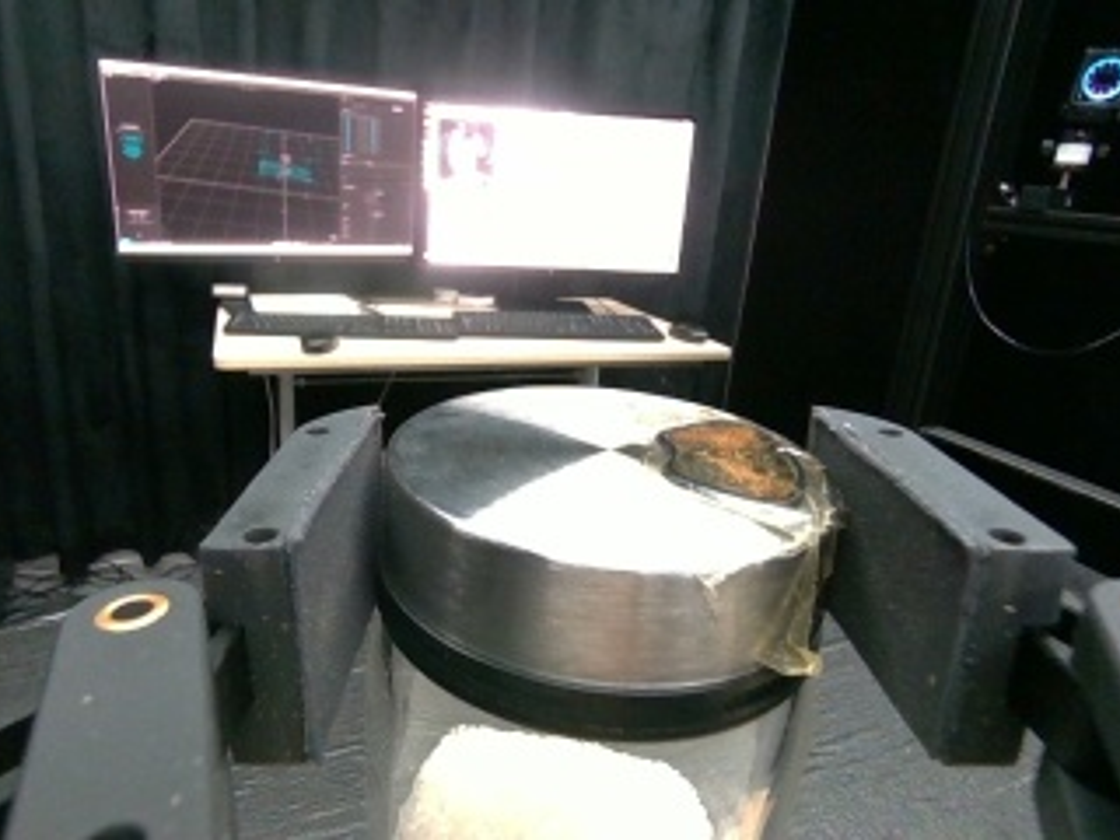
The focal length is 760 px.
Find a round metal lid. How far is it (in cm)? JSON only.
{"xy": [614, 516], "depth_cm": 7.8}
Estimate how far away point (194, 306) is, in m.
2.011
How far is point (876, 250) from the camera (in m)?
1.344
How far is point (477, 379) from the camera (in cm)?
206.7
